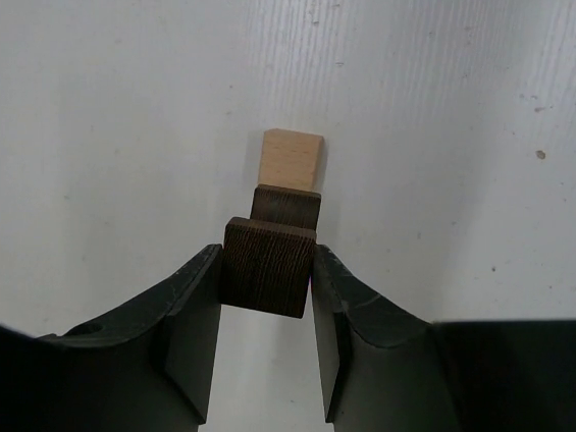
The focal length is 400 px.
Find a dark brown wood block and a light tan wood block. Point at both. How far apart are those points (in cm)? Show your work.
Dark brown wood block: pixel (270, 266), depth ~ 13.4 cm
Light tan wood block: pixel (291, 158), depth ~ 21.1 cm
Offset across the image ~ 4.7 cm
Depth offset = 21.1 - 13.4 = 7.7 cm
Straight-line distance = sqrt(offset across the image**2 + depth offset**2) = sqrt(4.7**2 + 7.7**2) = 9.0 cm
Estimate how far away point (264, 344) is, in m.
0.28
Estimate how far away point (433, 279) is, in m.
0.24
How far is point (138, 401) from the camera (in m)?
0.06
